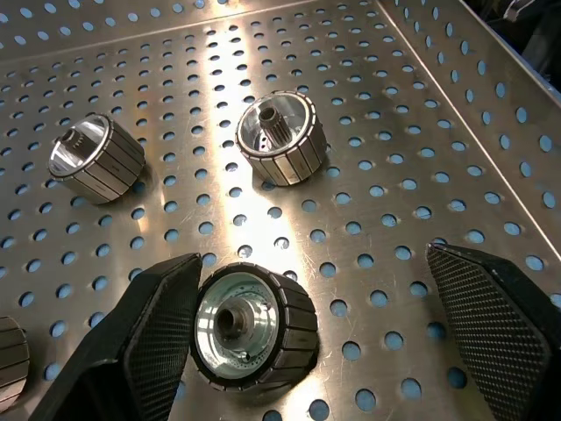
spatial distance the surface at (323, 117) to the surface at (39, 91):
19 centimetres
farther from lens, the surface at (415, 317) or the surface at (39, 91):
the surface at (39, 91)
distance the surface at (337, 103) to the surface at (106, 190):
12 centimetres
